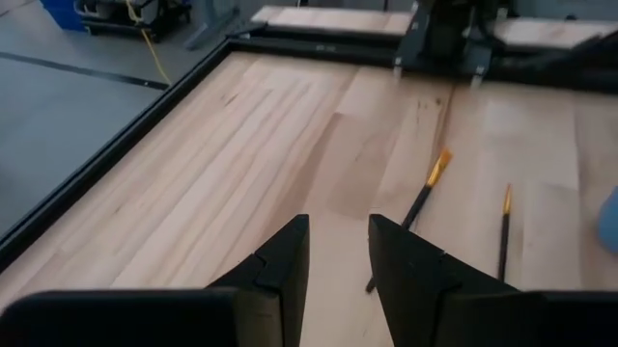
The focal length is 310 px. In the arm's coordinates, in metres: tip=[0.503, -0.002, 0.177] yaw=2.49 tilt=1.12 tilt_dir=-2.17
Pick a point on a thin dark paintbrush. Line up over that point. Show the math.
Thin dark paintbrush: pixel (445, 157)
Spot straight below the gripper: below the image
Error right in the image ≈ 0.123 m
Error up in the image ≈ 0.196 m
Image right, in the arm's axes = (cos(yaw), sin(yaw)) = (cos(2.49), sin(2.49)) = (-0.795, 0.606)
Image up, in the arm's axes = (-sin(yaw), cos(yaw)) = (-0.606, -0.795)
Move = error right * image right + error up * image up = 0.123 * (-0.795, 0.606) + 0.196 * (-0.606, -0.795) = (-0.217, -0.081) m
New position = tip + move = (0.503, -0.002) + (-0.217, -0.081) = (0.286, -0.083) m
Distance to move = sqrt((-0.217)^2 + (-0.081)^2) = 0.232 m
Already lined up (within 0.02 m)? 0.232 >= 0.02, so no
